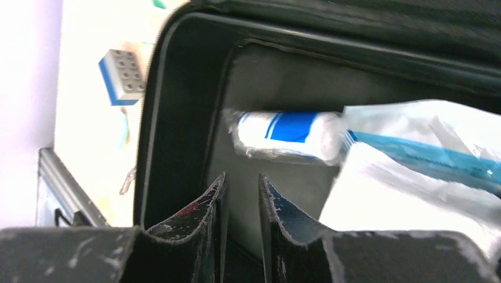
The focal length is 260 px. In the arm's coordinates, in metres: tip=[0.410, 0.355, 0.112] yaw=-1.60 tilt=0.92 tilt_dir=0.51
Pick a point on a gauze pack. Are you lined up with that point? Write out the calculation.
Gauze pack: at (284, 137)
Spot straight below the gripper: (300, 158)
Offset right in the image ≈ 0.004 m
Offset up in the image ≈ 0.021 m
Image right, in the arm's axes = (cos(yaw), sin(yaw)) = (cos(-1.60), sin(-1.60)) = (-0.029, -1.000)
Image up, in the arm's axes = (-sin(yaw), cos(yaw)) = (1.000, -0.029)
Move = offset right × image right + offset up × image up = 0.004 × (-0.029, -1.000) + 0.021 × (1.000, -0.029) = (0.021, -0.005) m
New position = tip + move = (0.410, 0.355) + (0.021, -0.005) = (0.431, 0.350) m
Distance to move = √(0.021² + (-0.005)²) = 0.022 m
Lined up (within 0.02 m)? 0.022 ≥ 0.02, so no
